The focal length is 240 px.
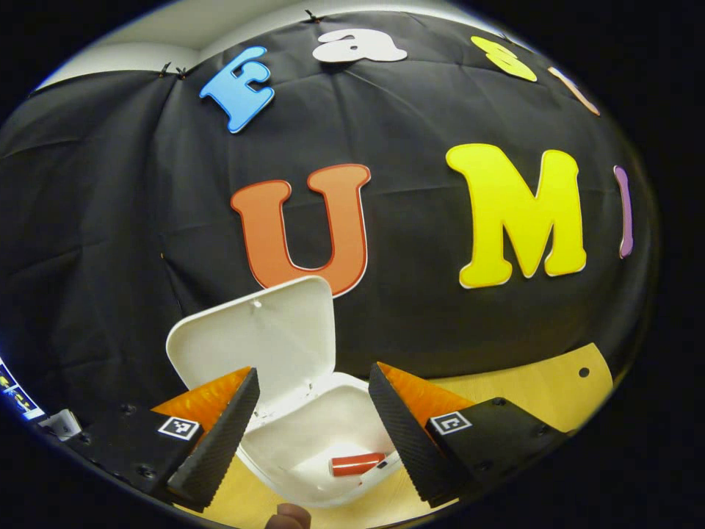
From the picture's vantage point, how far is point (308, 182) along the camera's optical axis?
1.356ft

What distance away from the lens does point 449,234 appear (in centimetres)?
38.1

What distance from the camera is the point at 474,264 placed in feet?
1.248

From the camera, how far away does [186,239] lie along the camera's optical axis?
0.473m

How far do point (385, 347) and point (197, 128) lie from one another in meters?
0.783

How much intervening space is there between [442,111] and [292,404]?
22.98 inches

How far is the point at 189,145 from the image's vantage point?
1.440 feet

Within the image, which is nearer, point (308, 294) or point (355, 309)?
point (308, 294)

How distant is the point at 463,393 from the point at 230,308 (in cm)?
59.1

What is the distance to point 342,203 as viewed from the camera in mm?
410

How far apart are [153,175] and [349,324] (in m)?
0.710

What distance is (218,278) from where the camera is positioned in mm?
481

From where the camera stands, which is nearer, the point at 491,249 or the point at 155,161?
the point at 491,249

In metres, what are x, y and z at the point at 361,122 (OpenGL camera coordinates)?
(0.030, 0.309, -0.376)

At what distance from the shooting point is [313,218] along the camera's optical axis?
1.392ft

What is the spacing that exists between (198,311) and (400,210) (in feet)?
1.890

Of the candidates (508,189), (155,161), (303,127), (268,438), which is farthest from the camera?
(155,161)

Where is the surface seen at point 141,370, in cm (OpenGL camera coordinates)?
(-57.4, -34.2, -38.8)

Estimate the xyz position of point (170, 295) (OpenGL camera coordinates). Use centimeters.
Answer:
(-50.0, -9.7, -50.5)

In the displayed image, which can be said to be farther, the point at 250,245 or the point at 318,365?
the point at 250,245

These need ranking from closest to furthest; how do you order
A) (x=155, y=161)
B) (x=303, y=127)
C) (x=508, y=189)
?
(x=508, y=189) < (x=303, y=127) < (x=155, y=161)

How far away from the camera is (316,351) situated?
0.832 feet

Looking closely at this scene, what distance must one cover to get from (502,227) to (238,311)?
16.59 inches
